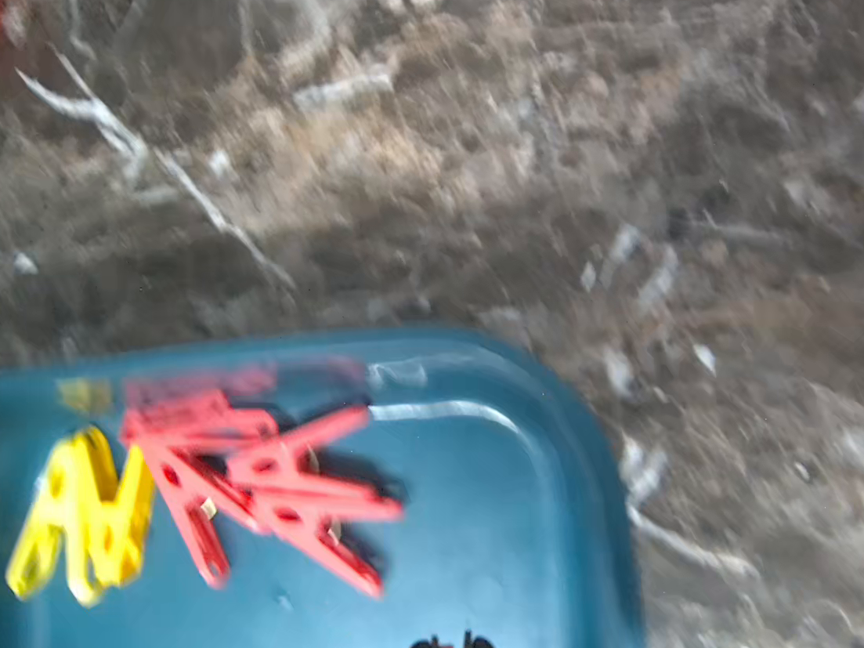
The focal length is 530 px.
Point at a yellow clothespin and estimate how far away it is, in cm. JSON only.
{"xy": [89, 513], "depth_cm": 20.6}
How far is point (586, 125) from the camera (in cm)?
20.5
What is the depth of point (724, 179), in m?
0.20
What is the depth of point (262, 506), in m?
0.20
